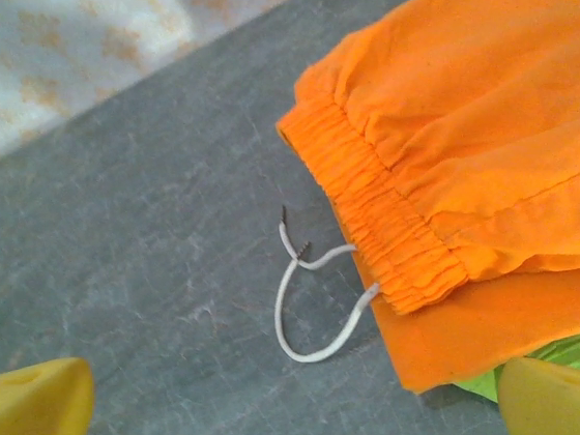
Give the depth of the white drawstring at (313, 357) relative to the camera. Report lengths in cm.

26.8 centimeters

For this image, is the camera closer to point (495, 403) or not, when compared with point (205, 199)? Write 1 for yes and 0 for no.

1

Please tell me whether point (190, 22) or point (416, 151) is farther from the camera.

Point (190, 22)

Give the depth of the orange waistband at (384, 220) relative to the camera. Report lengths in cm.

22.2 centimeters

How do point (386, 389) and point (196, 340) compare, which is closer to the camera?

Point (386, 389)

